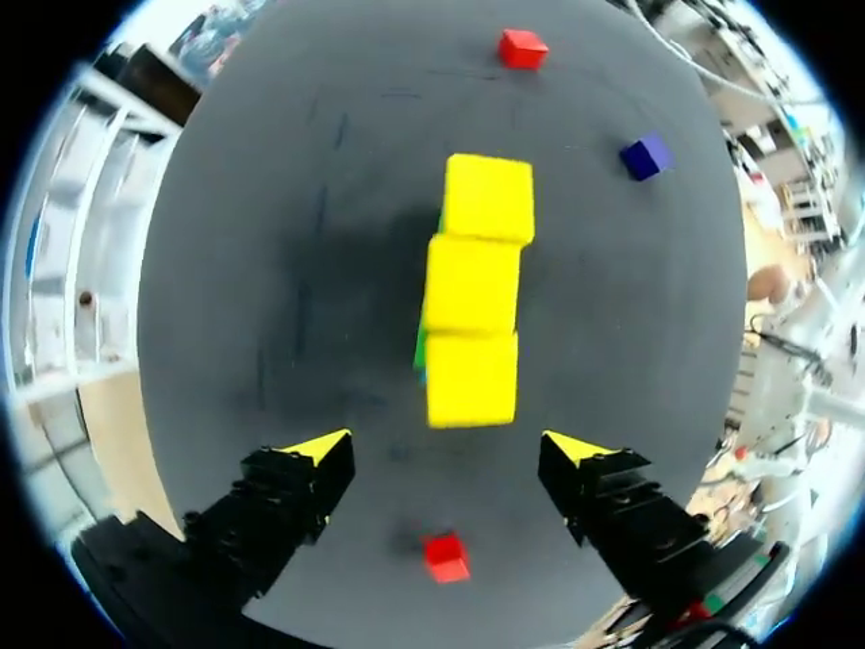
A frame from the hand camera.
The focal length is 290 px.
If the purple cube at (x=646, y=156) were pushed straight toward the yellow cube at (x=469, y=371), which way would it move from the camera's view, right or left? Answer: left
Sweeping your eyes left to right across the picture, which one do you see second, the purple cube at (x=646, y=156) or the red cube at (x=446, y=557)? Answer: the purple cube
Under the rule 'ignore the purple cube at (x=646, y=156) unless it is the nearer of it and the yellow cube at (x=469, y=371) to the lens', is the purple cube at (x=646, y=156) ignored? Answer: yes
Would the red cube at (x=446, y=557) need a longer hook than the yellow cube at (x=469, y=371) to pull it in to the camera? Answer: yes
